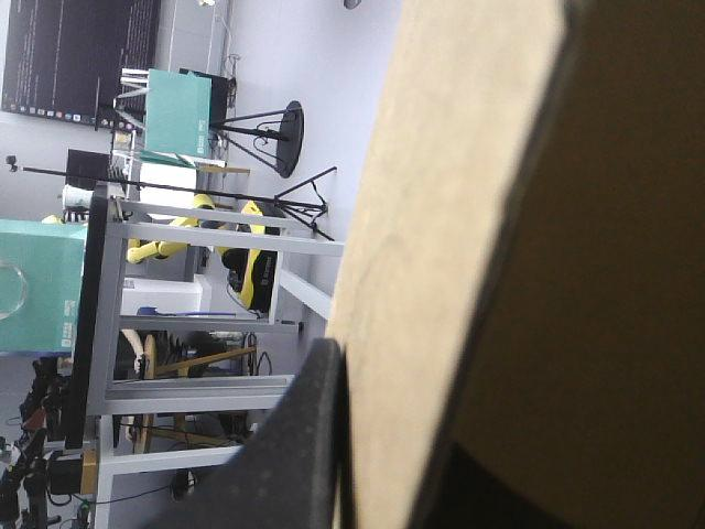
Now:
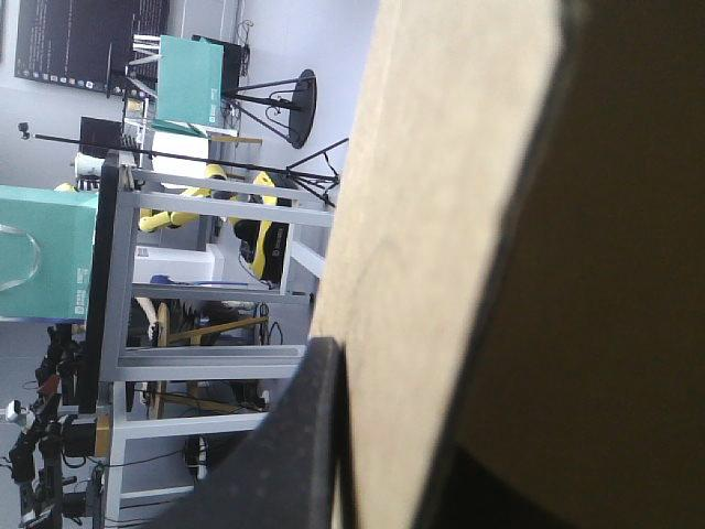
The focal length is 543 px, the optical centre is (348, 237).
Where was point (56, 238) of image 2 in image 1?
[44, 270]
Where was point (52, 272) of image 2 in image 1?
[39, 305]
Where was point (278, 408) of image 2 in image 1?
on the gripper
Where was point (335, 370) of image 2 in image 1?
on the gripper
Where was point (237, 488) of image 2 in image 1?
on the gripper
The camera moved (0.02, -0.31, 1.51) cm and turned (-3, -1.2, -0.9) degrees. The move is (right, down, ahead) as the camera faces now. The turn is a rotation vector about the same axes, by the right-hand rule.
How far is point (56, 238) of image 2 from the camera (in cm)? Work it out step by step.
Match in image 1: (44, 270)
Lens distortion: small
Without the rotation = (44, 270) rotated by (3, 1.2, 0.9) degrees = (59, 237)
Shift in x = 59 - 56 = 3 px, too small to triangulate
Depth by eye: about 140.4 cm
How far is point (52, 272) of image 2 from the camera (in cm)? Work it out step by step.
Match in image 1: (39, 305)
Lens distortion: small
Without the rotation = (39, 305) rotated by (3, 1.2, 0.9) degrees = (55, 271)
Shift in x = 55 - 52 = 3 px, too small to triangulate
Depth by eye: about 141.8 cm
